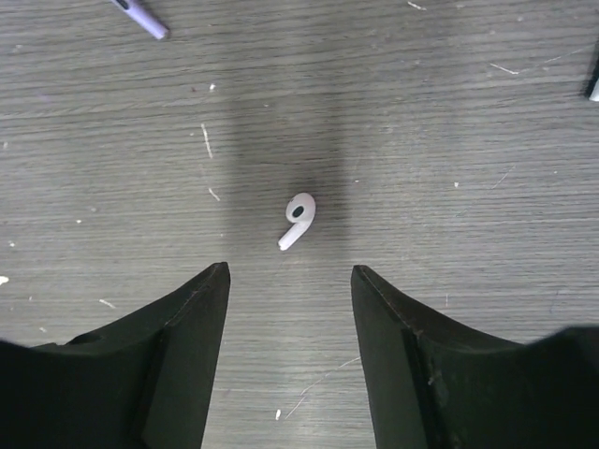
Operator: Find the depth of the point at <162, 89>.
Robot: It's about 17.2 centimetres away.
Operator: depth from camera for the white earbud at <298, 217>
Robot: Its depth is about 17.5 centimetres.
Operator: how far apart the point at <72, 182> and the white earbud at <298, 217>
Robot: Approximately 12.0 centimetres.
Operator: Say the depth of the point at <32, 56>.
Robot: The depth is 17.2 centimetres.
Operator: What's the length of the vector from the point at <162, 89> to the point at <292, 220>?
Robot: Best guess: 8.7 centimetres.
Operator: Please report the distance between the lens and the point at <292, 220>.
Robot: I'd estimate 17.7 centimetres.
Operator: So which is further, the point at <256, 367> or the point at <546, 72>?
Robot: the point at <256, 367>
